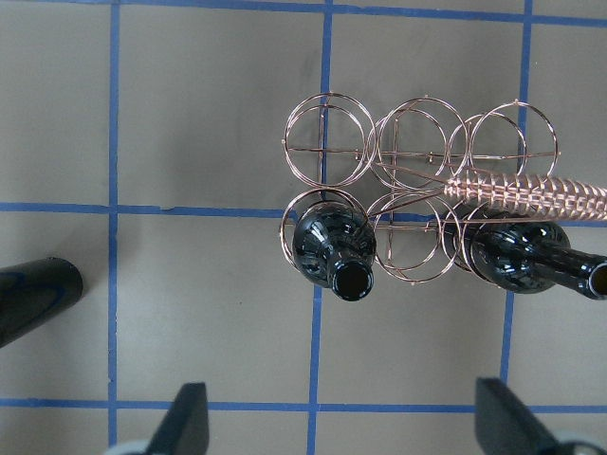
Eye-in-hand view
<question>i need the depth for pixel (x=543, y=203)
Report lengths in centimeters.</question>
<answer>approx. 20.7 cm</answer>
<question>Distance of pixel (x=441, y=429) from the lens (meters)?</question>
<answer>approx. 0.556 m</answer>
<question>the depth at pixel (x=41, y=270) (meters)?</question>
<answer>approx. 0.461 m</answer>
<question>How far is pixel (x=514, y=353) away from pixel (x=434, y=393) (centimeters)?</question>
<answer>approx. 11.2 cm</answer>
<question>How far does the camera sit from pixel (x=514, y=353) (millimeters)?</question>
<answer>approx. 551 mm</answer>
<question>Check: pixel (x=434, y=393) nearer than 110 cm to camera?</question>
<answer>yep</answer>
